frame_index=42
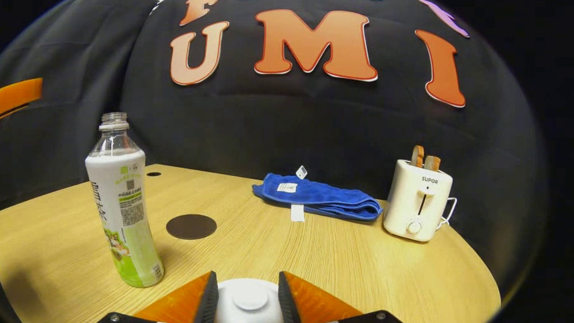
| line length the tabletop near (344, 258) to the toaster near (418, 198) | 20 cm |
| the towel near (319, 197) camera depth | 49 cm |
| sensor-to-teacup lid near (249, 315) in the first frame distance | 9 cm |
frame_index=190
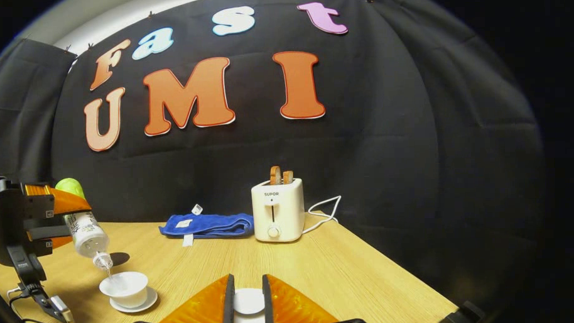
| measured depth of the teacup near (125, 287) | 16 cm |
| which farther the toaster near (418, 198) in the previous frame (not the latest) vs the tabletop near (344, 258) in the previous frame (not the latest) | the toaster |
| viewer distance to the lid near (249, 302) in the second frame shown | 10 cm |
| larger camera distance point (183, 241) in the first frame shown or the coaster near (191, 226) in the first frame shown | the coaster near (191, 226) in the first frame shown |
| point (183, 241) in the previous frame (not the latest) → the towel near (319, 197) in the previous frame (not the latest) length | 33 cm |
